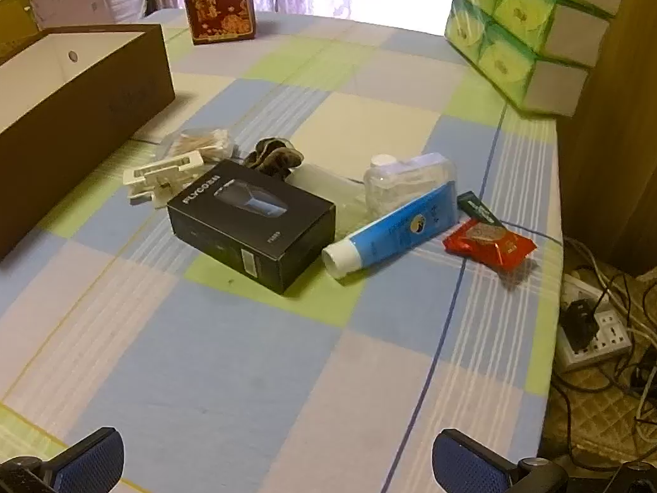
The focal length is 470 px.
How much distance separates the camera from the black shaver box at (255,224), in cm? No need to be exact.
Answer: Roughly 38 cm from the viewpoint.
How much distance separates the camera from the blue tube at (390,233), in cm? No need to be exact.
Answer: Roughly 38 cm from the viewpoint.
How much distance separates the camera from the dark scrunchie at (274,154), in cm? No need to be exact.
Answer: Roughly 42 cm from the viewpoint.
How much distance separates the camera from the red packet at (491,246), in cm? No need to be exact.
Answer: Roughly 37 cm from the viewpoint.
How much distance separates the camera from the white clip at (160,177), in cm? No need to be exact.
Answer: Roughly 46 cm from the viewpoint.
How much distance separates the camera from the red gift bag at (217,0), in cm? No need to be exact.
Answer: Roughly 63 cm from the viewpoint.
